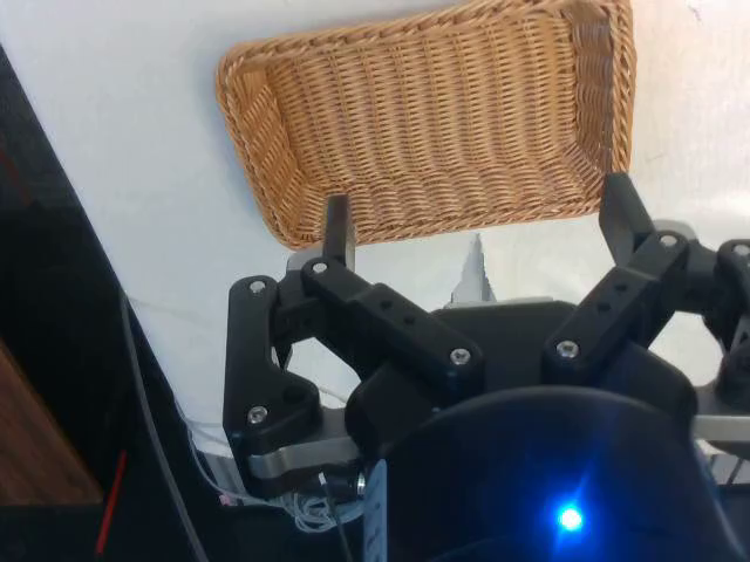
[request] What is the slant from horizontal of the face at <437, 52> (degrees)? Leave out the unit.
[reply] 3
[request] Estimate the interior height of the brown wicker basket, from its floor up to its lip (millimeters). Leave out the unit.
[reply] 53
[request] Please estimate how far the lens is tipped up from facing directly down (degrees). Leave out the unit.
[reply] 45
